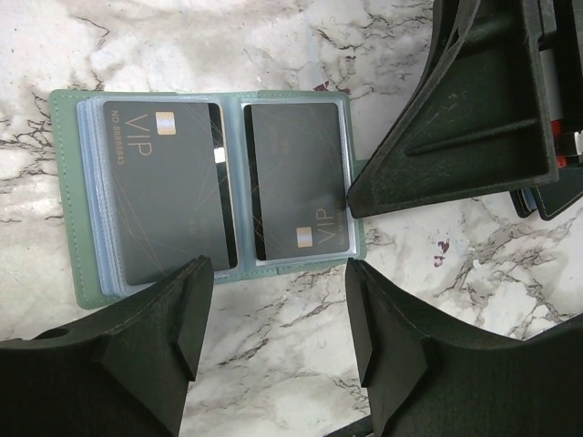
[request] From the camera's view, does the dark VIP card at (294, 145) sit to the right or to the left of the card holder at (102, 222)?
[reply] right
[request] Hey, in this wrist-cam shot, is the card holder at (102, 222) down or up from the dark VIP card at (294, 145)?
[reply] down
